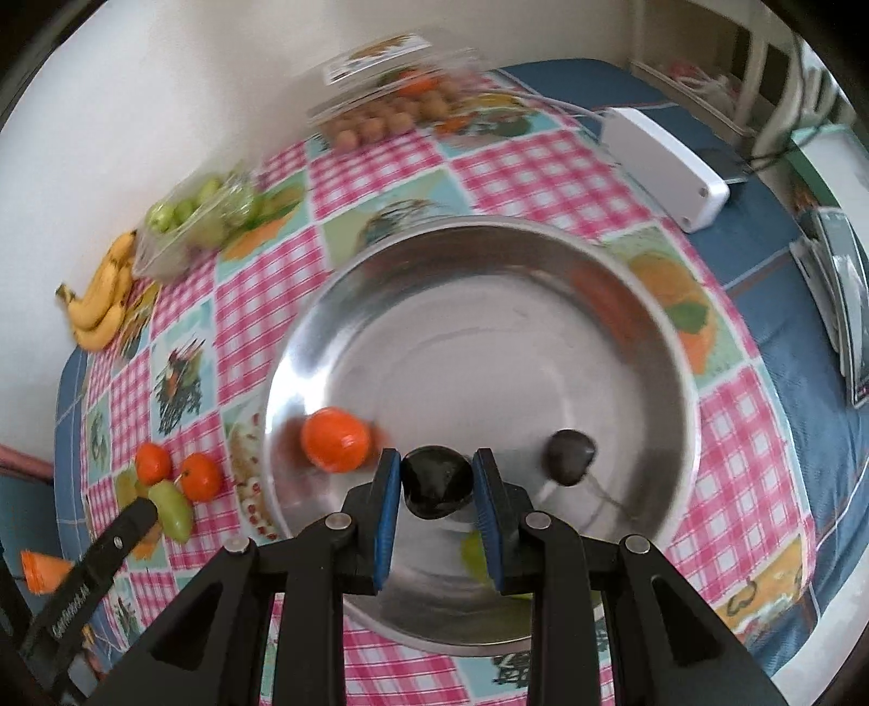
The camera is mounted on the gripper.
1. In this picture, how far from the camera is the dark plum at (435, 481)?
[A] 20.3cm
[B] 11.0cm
B
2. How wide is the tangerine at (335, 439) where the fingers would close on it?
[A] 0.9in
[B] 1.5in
B
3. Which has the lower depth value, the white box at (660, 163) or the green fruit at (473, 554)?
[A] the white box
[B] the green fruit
B
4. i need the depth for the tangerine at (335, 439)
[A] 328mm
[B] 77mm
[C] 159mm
C
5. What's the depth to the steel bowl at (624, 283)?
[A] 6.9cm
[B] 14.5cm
B
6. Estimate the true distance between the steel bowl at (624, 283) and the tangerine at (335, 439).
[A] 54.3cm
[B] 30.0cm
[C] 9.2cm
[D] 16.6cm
D
